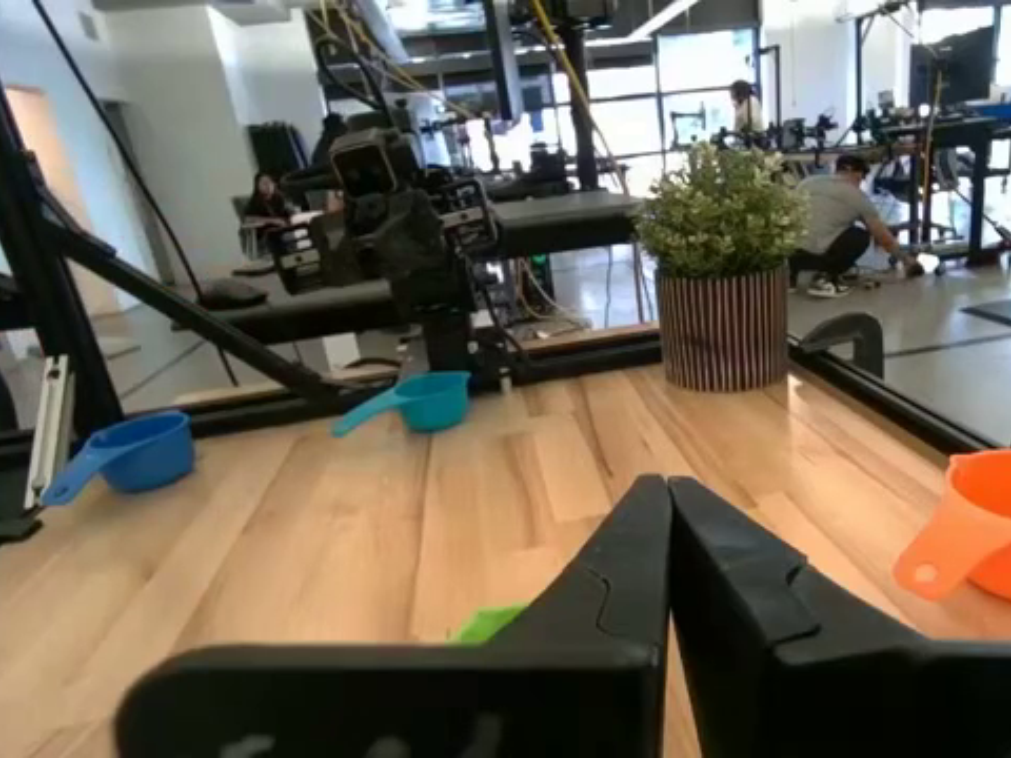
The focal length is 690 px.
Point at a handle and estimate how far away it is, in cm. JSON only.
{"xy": [965, 533], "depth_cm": 33.1}
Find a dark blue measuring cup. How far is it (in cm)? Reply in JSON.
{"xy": [142, 451], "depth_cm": 58.9}
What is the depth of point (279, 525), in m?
0.516
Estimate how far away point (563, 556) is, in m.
0.436
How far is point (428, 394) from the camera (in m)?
0.688
